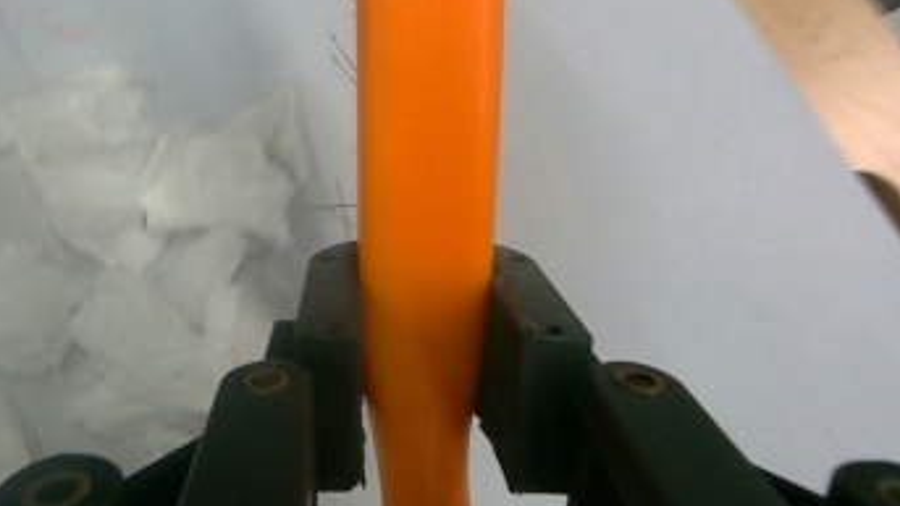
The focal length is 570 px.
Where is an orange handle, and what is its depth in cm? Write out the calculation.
Pixel: (429, 169)
Edge pixels: (360, 259), (491, 259)
Size in pixels = 491 - 360 = 131 px
True size: about 2.0 cm
Distance = focal length * true size / size in pixels = 570 * 2.0 / 131 = 8.7 cm
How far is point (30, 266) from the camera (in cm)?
20.6
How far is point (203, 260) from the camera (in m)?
0.214
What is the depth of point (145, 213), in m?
0.215
